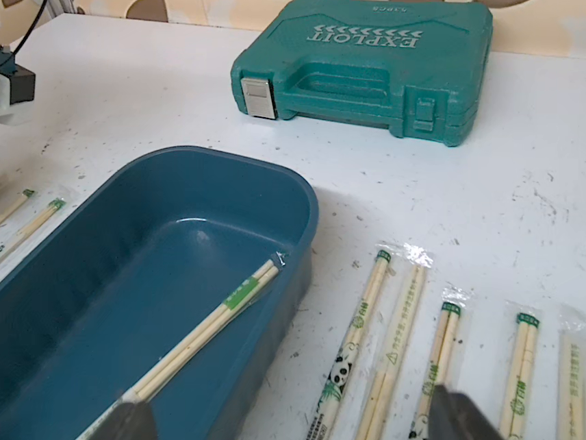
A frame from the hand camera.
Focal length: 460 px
how far away is the surface at (336, 310) from the camera in this shot
Answer: 32.3cm
how far away is the surface at (504, 11) from the camera in this shot
Answer: 52.0cm
how far away is the surface at (342, 222) from the camera in this shot
Answer: 37.6cm
how far away is the surface at (22, 82) from the camera in this shot
Answer: 39.0cm
how far away is the surface at (256, 272) from the camera in this shot
Answer: 34.7cm
how far away is the surface at (70, 267) from the camera in this shot
Answer: 33.3cm
